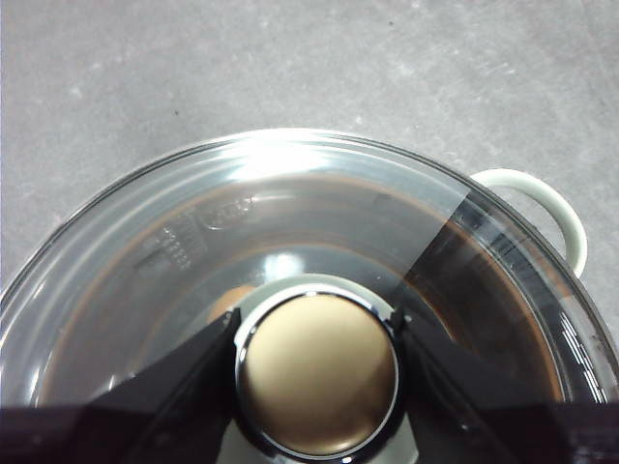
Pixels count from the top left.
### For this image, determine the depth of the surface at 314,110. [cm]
The camera is separated from the surface at 314,110 by 38.9 centimetres.

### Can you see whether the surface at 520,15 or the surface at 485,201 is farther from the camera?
Given the surface at 520,15 and the surface at 485,201, the farther one from the lens is the surface at 520,15.

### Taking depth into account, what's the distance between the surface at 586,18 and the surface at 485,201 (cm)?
The surface at 586,18 and the surface at 485,201 sit about 39.6 centimetres from each other.

